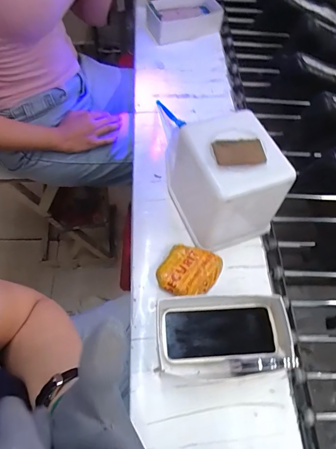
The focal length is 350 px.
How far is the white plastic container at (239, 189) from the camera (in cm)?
57.8
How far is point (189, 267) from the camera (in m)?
0.56
